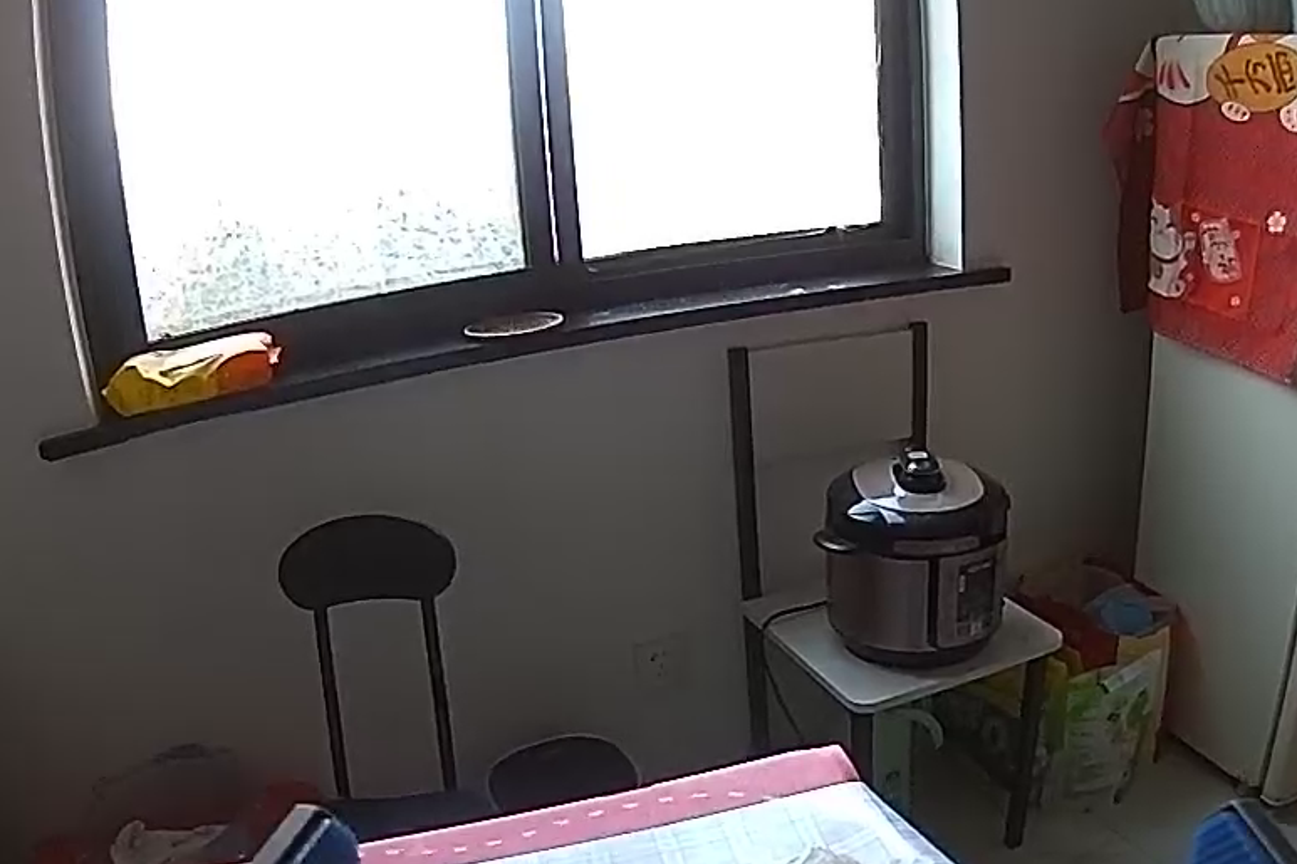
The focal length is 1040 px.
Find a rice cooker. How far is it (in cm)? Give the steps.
Position in the image: (911, 534)
Edges: (901, 666), (918, 447)
Span in pixels = √((918 - 901)² + (666 - 447)²) = 220 px
Actual span ≈ 32.2 cm
Distance from the camera = focal length × actual span / span in pixels = 1040 × 32.2 / 220 = 152.2 cm
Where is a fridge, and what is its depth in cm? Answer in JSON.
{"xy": [1294, 510], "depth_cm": 158.4}
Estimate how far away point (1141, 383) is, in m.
2.031
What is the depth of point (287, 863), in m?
0.096
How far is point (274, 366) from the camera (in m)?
1.308
